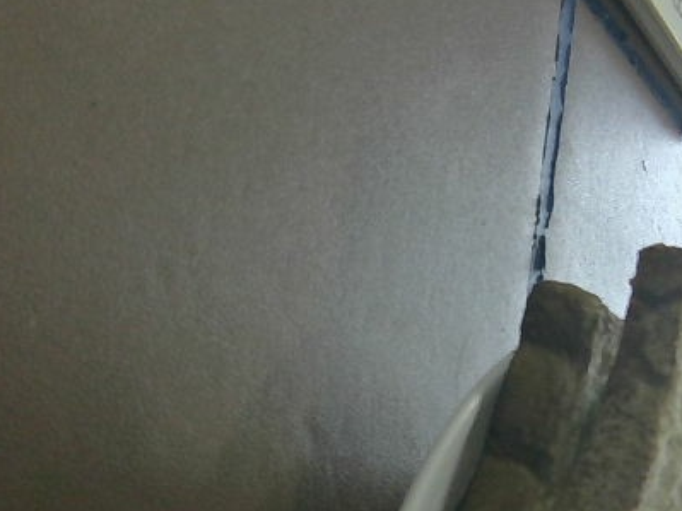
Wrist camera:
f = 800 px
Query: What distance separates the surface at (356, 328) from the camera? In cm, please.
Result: 18.7 cm
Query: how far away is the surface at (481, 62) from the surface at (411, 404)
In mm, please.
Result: 105 mm
